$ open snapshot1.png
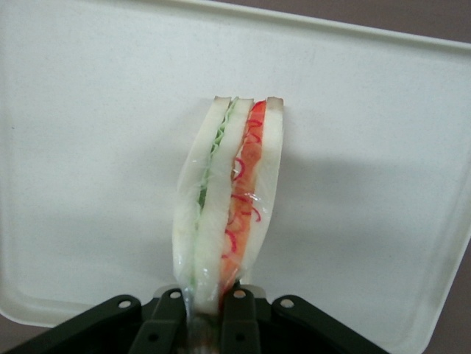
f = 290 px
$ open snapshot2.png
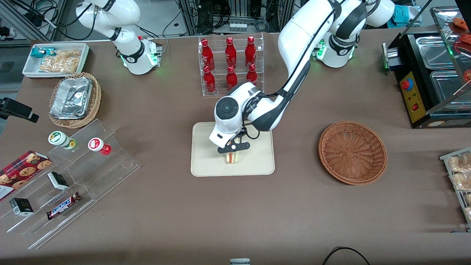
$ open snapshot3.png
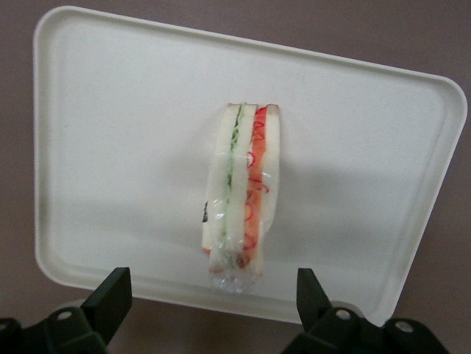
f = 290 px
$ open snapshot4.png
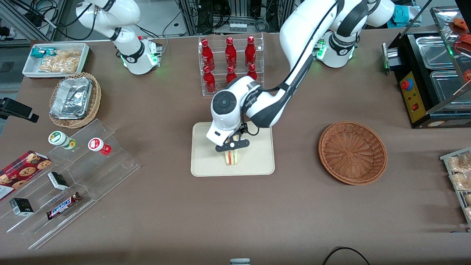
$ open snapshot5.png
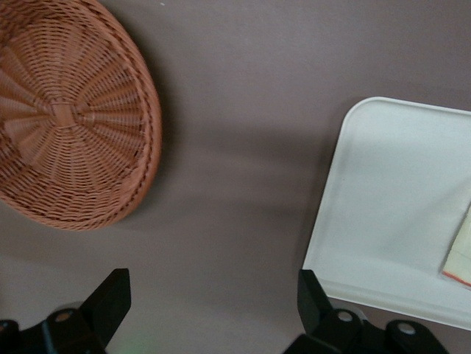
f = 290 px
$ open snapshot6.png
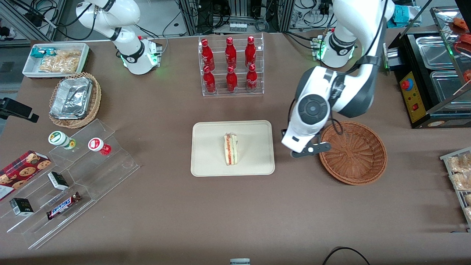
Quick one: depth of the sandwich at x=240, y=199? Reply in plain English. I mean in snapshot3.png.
Close to 19.2 centimetres.
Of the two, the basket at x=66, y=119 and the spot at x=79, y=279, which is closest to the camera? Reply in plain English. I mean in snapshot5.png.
The basket at x=66, y=119 is the nearer one.
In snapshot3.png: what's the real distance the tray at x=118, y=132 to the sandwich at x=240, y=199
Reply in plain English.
It's about 14.9 centimetres.
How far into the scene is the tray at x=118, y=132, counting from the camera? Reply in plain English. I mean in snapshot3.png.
Roughly 26.8 centimetres from the viewpoint.
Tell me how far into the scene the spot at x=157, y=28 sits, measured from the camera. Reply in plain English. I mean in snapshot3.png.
I'd estimate 24.4 centimetres.
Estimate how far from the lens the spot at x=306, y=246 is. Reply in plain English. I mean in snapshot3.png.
Roughly 29.4 centimetres from the viewpoint.
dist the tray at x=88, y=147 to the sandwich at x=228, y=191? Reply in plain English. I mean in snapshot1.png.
Somewhere around 14.0 centimetres.
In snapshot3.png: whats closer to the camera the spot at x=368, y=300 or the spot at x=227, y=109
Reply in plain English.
I'd say the spot at x=227, y=109.
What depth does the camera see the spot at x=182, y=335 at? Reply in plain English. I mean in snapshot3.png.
Somewhere near 32.5 centimetres.
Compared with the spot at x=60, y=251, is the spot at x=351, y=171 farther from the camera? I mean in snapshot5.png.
nope
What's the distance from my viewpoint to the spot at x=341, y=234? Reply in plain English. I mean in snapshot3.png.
It's roughly 29.0 centimetres from the lens.
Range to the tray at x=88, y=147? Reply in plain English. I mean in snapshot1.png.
Roughly 21.5 centimetres from the viewpoint.
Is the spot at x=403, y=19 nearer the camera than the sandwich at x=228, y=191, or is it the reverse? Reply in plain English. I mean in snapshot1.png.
The sandwich at x=228, y=191 is closer.
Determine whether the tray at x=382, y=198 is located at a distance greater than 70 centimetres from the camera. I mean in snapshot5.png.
nope
